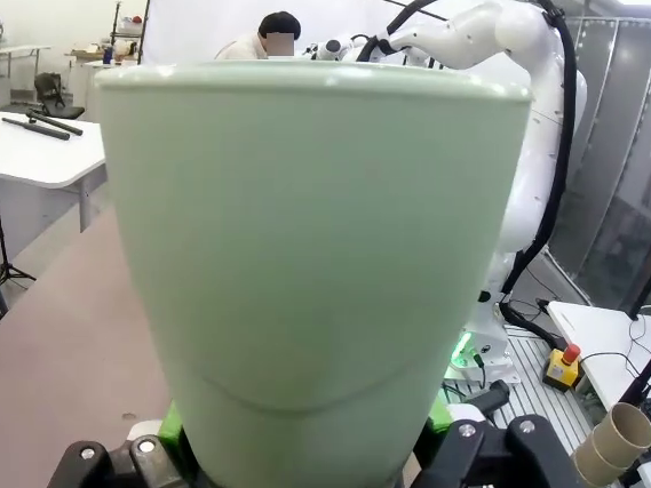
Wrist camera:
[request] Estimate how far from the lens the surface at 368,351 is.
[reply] I'd say 6.9 centimetres.
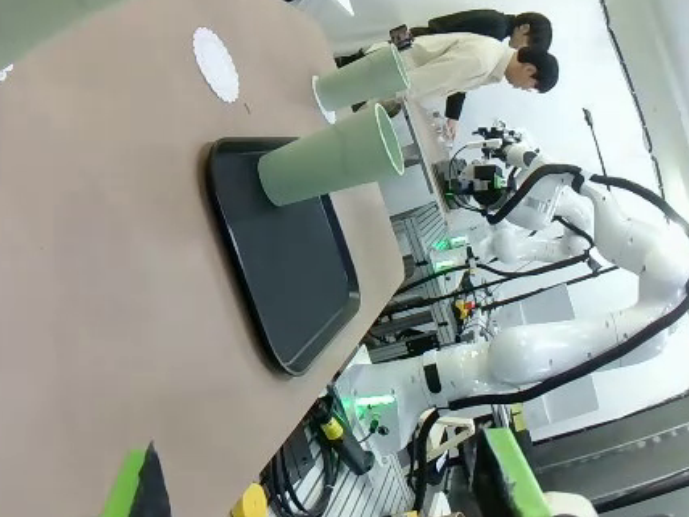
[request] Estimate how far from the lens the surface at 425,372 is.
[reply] I'd say 103.2 centimetres.
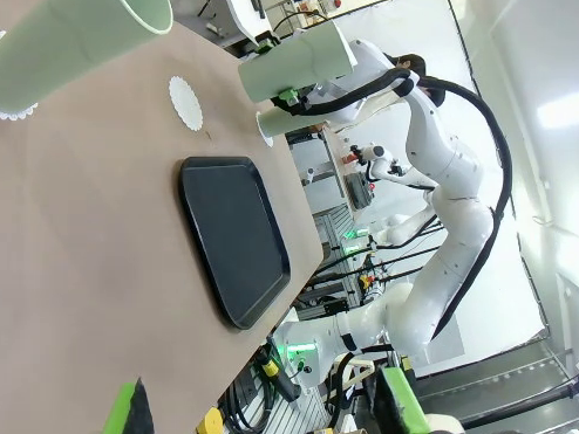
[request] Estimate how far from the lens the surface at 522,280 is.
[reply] I'd say 379.6 centimetres.
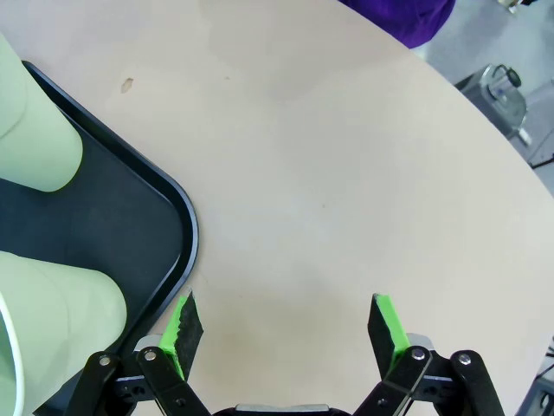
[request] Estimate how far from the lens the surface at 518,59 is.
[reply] I'd say 136.4 centimetres.
